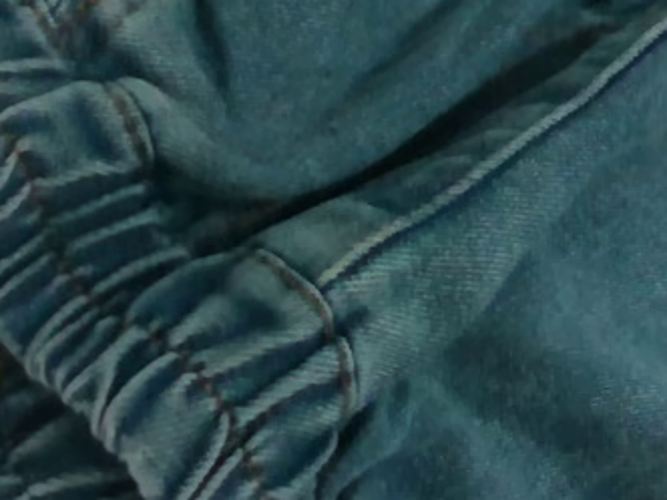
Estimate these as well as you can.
Input: For this image, determine the depth of the spot at column 85, row 382.
Output: Roughly 18.0 cm
Input: Compute the norm of the vector from the spot at column 302, row 348 to the spot at column 491, row 203.
Output: Roughly 5.3 cm
Input: Range to the spot at column 491, row 203?
Output: Roughly 22.9 cm
Input: the depth at the spot at column 250, row 103?
Output: Roughly 23.1 cm
Input: Please determine how far apart the spot at column 189, row 93 and the spot at column 348, row 428 are.
Output: Roughly 6.6 cm
Input: If I'm looking through this camera, how far away is the spot at column 348, row 428?
Output: Roughly 21.5 cm
